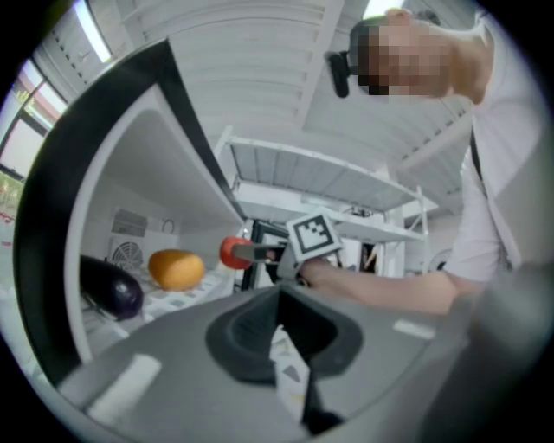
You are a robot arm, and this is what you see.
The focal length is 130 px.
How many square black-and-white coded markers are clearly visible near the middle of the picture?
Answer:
Just one marker
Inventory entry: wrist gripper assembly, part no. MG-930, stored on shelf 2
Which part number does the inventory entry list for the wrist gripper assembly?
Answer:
The listed part number is MG-930.
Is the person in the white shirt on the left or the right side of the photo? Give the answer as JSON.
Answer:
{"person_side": "right"}
I'd like to know which is nearer the camera: the point at [374, 127] or the held apple seen at [227, 253].
Answer:
Pretty sure it's the held apple seen at [227, 253].
The held apple seen at [227, 253] is how far from the point at [370, 158]?
Answer:
Best guess: 2.232 m.
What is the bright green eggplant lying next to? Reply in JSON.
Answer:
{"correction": "the eggplant is dark purple, not bright green", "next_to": "a rounded orange-yellow fruit or vegetable"}
